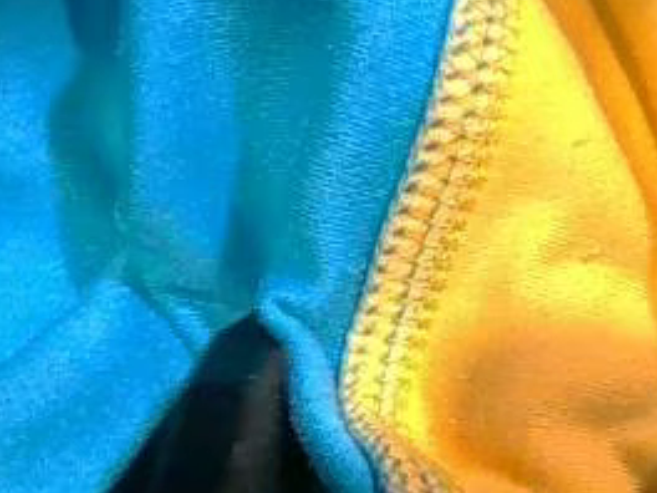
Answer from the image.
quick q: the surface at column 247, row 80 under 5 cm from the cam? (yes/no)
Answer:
No
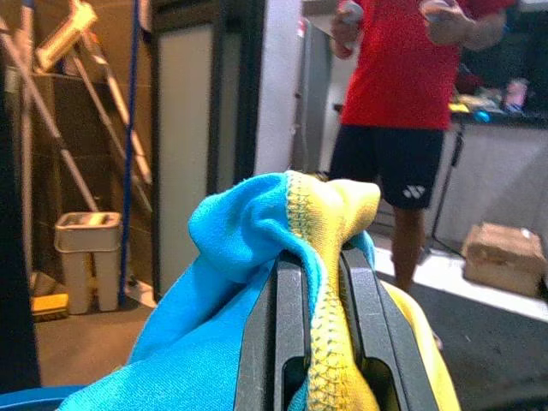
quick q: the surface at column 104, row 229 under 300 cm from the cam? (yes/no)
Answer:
Yes
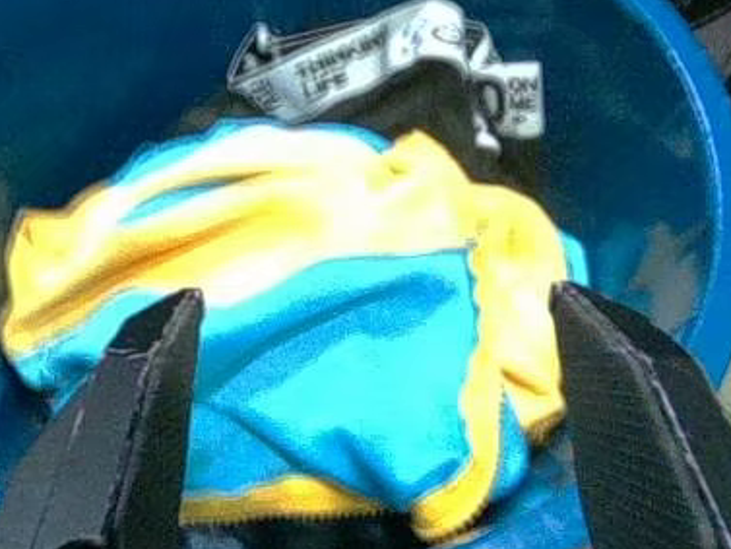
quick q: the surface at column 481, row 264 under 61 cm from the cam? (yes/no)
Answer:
Yes
